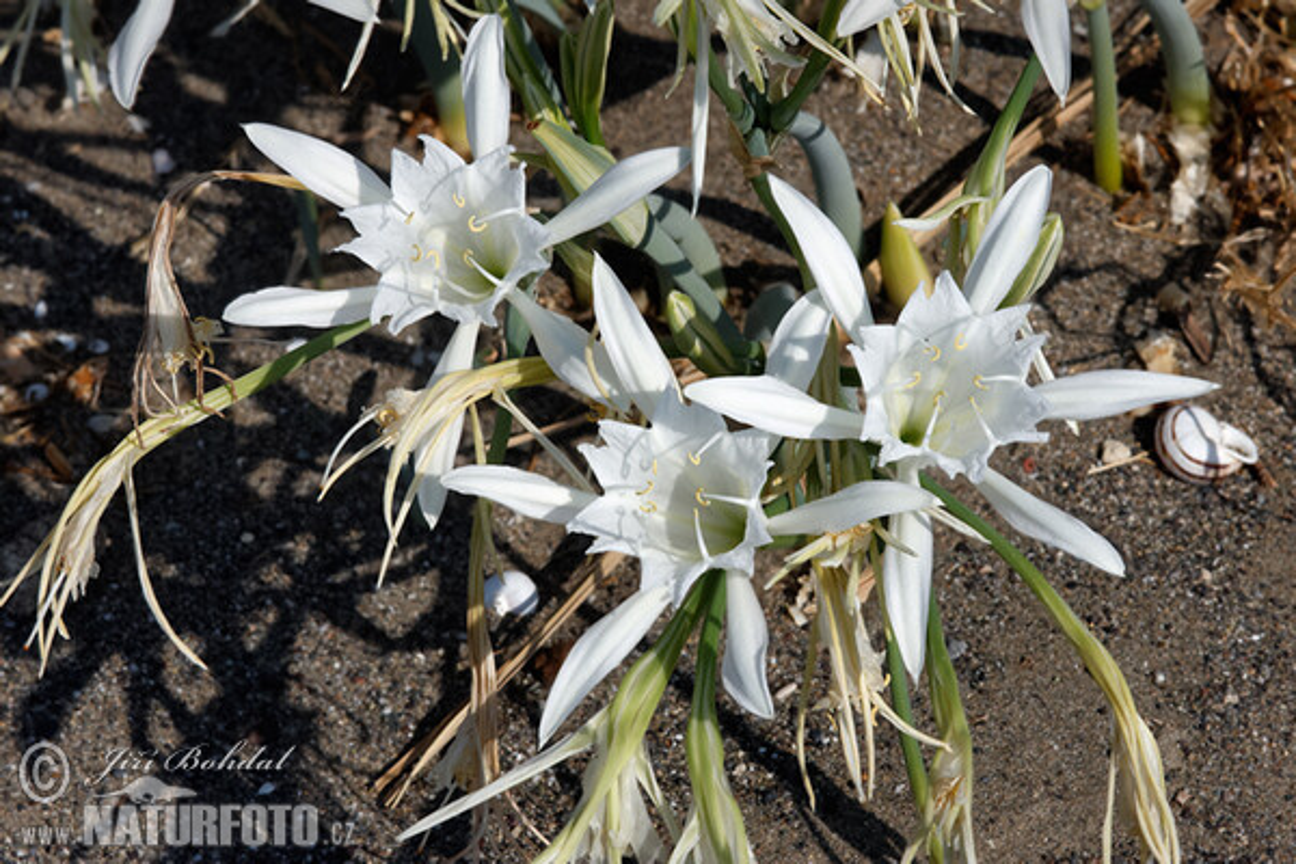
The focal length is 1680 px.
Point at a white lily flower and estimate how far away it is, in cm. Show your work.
Location: (945, 394)
Edge pixels: (772, 178), (1109, 571)
Apparent size = √((1109 − 772)² + (571 − 178)²) = 518 px
True size ≈ 10.1 cm
Depth = focal length × true size ÷ apparent size = 1680 × 10.1 ÷ 518 = 32.8 cm
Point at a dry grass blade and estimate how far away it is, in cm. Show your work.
Location: (506, 672)
Edge pixels: (379, 798), (618, 554)
Apparent size = √((618 − 379)² + (798 − 554)²) = 342 px
True size ≈ 8.8 cm
Depth = focal length × true size ÷ apparent size = 1680 × 8.8 ÷ 342 = 43.2 cm
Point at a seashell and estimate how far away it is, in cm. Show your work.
Location: (1202, 446)
Edge pixels: (1156, 433), (1253, 461)
Apparent size = √((1253 − 1156)² + (461 − 433)²) = 101 px
True size ≈ 2.7 cm
Depth = focal length × true size ÷ apparent size = 1680 × 2.7 ÷ 101 = 44.9 cm
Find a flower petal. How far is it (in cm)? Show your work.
Location: (452, 430)
Edge pixels: (428, 528), (465, 325)
Apparent size = √((465 − 428)² + (528 − 325)²) = 206 px
True size ≈ 4.4 cm
Depth = focal length × true size ÷ apparent size = 1680 × 4.4 ÷ 206 = 35.9 cm
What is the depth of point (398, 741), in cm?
43.7
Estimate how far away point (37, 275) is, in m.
0.502
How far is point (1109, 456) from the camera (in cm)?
45.6
